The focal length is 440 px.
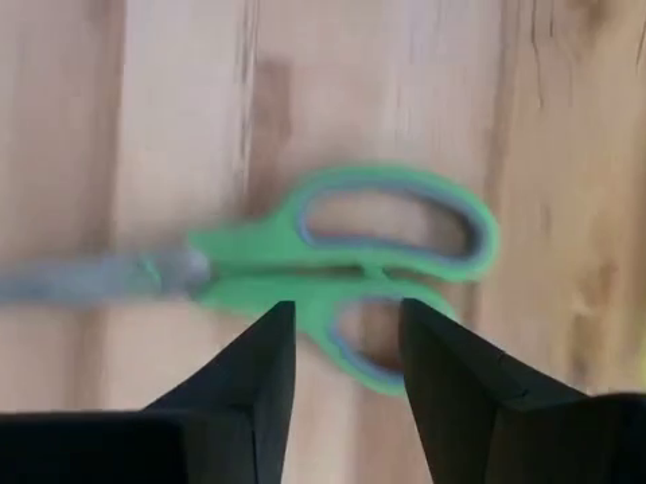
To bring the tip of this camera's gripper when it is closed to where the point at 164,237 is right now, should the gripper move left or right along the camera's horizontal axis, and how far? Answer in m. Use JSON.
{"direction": "left", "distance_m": 0.058}

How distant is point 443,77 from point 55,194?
0.132 m

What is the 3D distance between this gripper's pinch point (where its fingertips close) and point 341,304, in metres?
0.035

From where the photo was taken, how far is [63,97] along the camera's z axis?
0.134 m

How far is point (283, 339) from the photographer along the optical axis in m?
0.081

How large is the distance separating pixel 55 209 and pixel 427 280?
125 millimetres

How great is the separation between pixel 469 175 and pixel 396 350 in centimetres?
6.4

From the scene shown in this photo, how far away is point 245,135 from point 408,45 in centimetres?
6.1

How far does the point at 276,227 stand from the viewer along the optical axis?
0.453 feet

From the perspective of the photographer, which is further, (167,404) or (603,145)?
(603,145)

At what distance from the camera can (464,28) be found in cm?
14.3

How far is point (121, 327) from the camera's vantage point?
0.142 m

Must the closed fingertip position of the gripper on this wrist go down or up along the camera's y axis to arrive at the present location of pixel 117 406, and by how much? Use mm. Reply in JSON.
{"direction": "down", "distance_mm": 37}

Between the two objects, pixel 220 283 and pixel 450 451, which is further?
pixel 220 283

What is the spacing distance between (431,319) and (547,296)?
8.3cm

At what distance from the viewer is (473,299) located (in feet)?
0.494

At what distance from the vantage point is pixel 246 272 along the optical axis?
0.450ft

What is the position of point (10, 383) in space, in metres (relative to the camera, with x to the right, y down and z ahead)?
(-0.106, 0.048, 0.140)

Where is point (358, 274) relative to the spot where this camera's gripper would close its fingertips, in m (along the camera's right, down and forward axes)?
(0.006, -0.008, 0.034)

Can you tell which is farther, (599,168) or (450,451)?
(599,168)

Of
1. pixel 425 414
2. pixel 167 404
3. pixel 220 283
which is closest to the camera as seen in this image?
pixel 167 404

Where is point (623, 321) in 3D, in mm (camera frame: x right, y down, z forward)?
(106, 28, 156)

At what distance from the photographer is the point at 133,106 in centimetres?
13.6

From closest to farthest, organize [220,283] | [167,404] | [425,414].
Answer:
[167,404]
[425,414]
[220,283]

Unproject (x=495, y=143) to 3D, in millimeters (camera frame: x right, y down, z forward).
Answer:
(58, -33, 147)

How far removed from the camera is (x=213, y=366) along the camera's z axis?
69 mm

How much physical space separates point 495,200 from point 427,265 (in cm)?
3.2
